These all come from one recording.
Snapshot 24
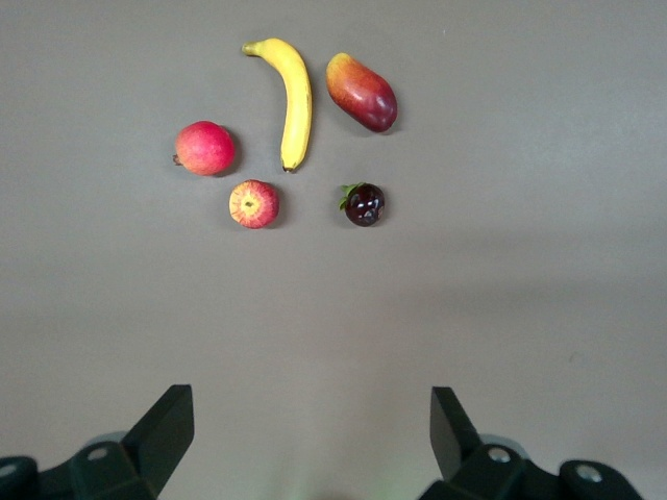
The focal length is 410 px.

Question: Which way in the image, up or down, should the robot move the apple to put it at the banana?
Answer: up

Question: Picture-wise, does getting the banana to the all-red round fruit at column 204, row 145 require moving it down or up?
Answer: down

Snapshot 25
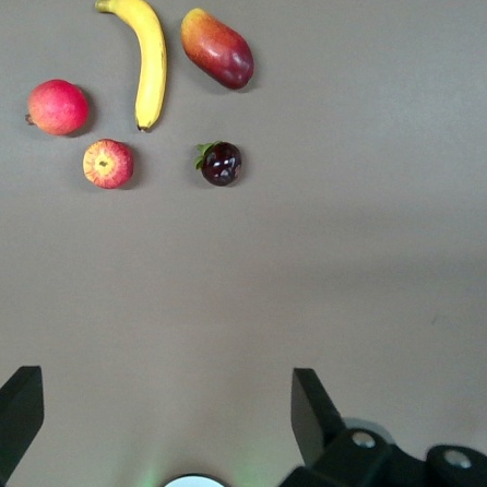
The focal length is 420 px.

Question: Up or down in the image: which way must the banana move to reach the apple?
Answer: down

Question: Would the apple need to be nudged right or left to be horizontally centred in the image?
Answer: right

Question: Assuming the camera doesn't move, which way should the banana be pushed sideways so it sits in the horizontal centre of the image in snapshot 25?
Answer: right

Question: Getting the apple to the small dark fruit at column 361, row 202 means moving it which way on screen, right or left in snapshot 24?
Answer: right

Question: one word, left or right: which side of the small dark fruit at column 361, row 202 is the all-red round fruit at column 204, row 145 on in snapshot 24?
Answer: left

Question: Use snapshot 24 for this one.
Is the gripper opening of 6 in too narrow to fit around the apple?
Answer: No

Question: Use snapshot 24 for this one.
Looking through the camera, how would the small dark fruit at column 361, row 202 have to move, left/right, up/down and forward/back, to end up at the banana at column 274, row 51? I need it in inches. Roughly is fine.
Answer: left 5, up 8 and back 0

